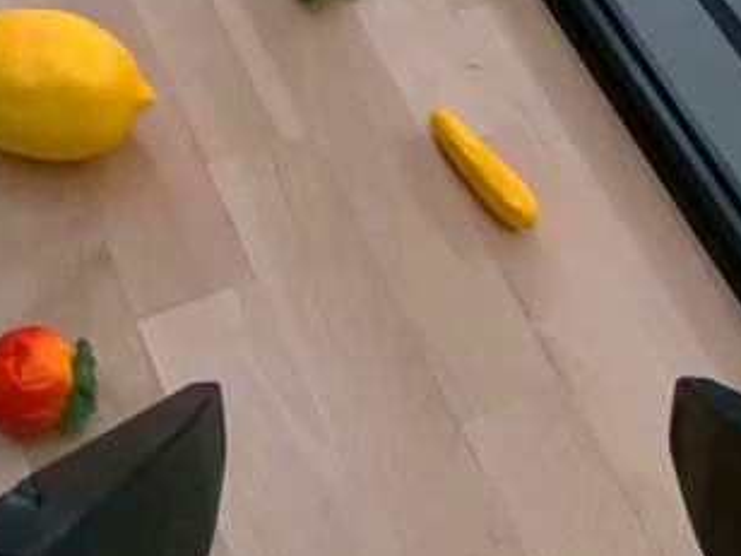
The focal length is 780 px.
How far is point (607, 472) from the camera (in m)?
0.298
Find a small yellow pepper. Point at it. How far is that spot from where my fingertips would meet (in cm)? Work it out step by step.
Where the fingertips would meet: at (442, 423), depth ≈ 10.9 cm
Small yellow pepper: at (487, 169), depth ≈ 32.5 cm
Forward = object depth - fingertip depth = 32.5 - 10.9 = 21.6 cm
Right of the fingertips ≈ 3.9 cm
Down from the fingertips ≈ -6.8 cm
Straight-line distance = sqrt(forward^2 + right^2 + down^2) = sqrt(21.6^2 + 3.9^2 + (-6.8)^2) = 23.0 cm
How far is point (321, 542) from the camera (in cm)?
26.3
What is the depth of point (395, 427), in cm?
28.5
